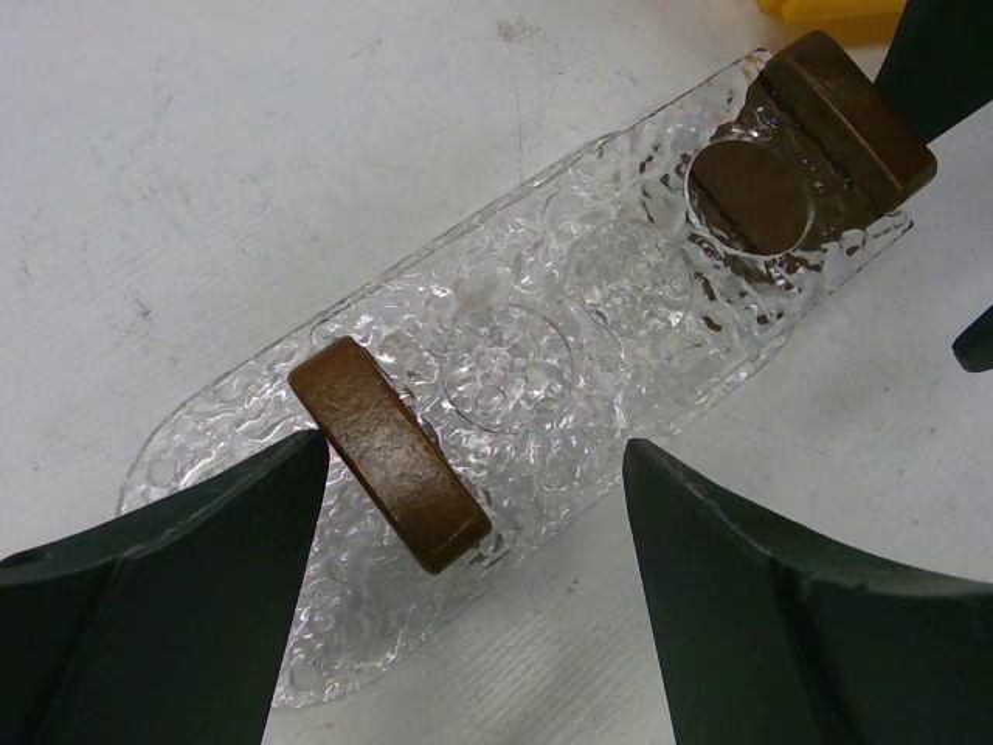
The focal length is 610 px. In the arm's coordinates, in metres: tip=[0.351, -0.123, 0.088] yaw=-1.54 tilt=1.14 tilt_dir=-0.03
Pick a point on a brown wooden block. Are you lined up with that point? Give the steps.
Brown wooden block: at (370, 427)
Going straight down, the gripper lands at: (470, 452)
Gap right in the image: about -0.025 m
Gap up in the image: about 0.004 m
Image right, in the arm's axes = (cos(yaw), sin(yaw)) = (cos(-1.54), sin(-1.54)) = (0.031, -1.000)
Image up, in the arm's axes = (-sin(yaw), cos(yaw)) = (1.000, 0.031)
Move = gap right * image right + gap up * image up = -0.025 * (0.031, -1.000) + 0.004 * (1.000, 0.031) = (0.003, 0.025) m
Goal = tip + move = (0.351, -0.123) + (0.003, 0.025) = (0.354, -0.098) m
Length of the move = sqrt(0.003^2 + 0.025^2) = 0.025 m
Lined up (within 0.02 m)? 0.025 >= 0.02, so no
